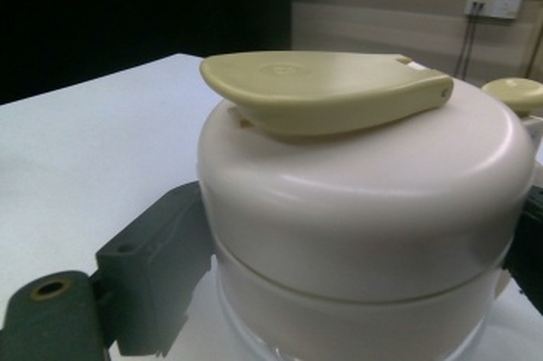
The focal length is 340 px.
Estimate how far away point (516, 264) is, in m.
0.083
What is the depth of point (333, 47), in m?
1.496
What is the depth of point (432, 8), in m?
1.243
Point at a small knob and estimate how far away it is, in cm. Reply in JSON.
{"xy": [522, 93], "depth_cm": 8.9}
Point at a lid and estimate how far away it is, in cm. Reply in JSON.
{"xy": [366, 215], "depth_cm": 4.7}
